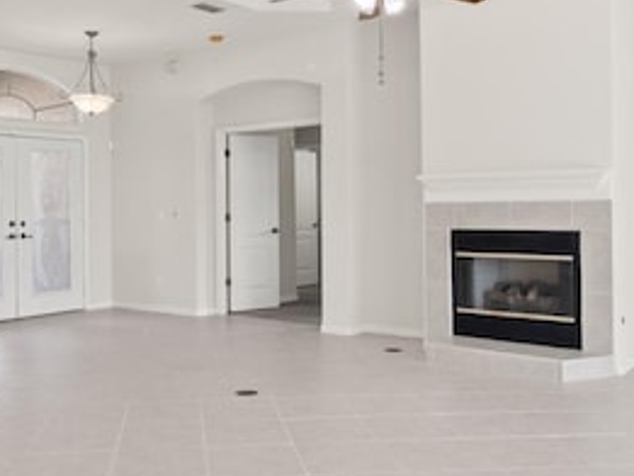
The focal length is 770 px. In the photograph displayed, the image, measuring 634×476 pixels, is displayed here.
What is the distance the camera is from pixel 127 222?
908 cm

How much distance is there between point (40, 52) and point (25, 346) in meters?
3.41

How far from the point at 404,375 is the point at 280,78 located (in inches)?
136

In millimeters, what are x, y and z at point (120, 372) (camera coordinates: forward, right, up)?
(5657, -1480, -997)

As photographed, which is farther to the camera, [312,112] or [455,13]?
[312,112]

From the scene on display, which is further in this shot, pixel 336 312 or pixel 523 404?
pixel 336 312

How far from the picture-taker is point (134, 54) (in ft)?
27.4

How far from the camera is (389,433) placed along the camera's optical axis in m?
4.33

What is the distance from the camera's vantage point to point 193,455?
3.89 meters

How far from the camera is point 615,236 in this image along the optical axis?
5729mm

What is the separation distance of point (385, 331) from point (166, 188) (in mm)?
3093

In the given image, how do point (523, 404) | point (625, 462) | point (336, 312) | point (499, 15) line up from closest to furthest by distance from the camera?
point (625, 462)
point (523, 404)
point (499, 15)
point (336, 312)

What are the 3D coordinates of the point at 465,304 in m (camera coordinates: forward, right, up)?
(6.36, 1.13, -0.51)

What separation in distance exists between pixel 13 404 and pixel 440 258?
11.3 feet

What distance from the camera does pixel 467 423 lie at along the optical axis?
4.57 metres

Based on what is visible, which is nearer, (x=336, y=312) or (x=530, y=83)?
(x=530, y=83)

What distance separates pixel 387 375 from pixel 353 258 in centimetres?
182

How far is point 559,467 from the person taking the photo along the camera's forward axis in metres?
3.87

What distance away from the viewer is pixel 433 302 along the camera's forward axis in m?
6.38

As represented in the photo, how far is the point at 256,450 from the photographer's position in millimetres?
3994

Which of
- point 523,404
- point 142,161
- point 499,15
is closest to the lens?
point 523,404

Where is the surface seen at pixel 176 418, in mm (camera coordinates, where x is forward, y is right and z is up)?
(4509, -842, -1053)

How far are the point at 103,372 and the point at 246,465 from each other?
2.26 meters
